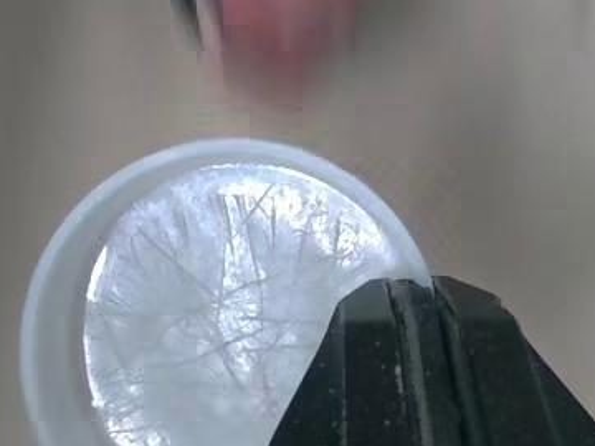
the depth at point (x=195, y=281)?
Answer: 4 inches
What depth does the camera see point (x=374, y=230) at?
Answer: 4 inches
From point (x=546, y=413), how far is point (x=104, y=213)?
Answer: 3 inches
distance camera point (x=433, y=336)
Answer: 3 inches
